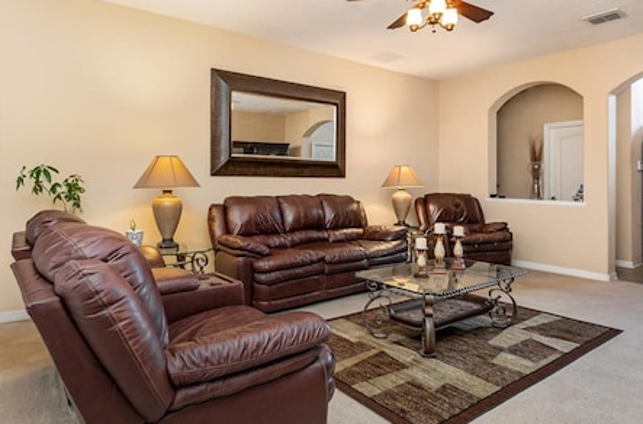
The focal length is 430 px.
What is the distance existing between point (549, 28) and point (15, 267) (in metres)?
5.05

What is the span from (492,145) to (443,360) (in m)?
4.40

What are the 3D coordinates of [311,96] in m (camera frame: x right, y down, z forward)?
(-0.13, -1.41, 5.16)

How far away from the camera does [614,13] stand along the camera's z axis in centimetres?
411

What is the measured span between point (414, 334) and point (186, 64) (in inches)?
130

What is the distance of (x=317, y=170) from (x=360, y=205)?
69 centimetres

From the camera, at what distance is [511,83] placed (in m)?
5.91

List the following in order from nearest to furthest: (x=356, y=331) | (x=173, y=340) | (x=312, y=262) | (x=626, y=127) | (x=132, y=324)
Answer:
(x=132, y=324), (x=173, y=340), (x=356, y=331), (x=312, y=262), (x=626, y=127)

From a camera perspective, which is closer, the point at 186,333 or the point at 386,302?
the point at 186,333

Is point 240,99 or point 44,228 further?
point 240,99

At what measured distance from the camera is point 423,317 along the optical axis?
3069 mm

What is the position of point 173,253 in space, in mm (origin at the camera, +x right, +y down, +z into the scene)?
(-1250, 343, 3557)

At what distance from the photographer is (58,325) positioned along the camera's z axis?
1.11 meters

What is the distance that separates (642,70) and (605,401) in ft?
13.4

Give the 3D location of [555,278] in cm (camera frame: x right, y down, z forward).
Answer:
(280, 78, 533)

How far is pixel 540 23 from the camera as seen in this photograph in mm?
4355

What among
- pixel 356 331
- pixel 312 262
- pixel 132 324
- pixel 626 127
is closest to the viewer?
pixel 132 324

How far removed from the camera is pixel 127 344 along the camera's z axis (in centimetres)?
114

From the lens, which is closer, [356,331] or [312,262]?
[356,331]

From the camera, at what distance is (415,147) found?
6.52m

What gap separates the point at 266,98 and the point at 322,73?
3.01 ft

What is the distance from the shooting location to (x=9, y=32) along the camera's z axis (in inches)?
129

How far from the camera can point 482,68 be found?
6114mm
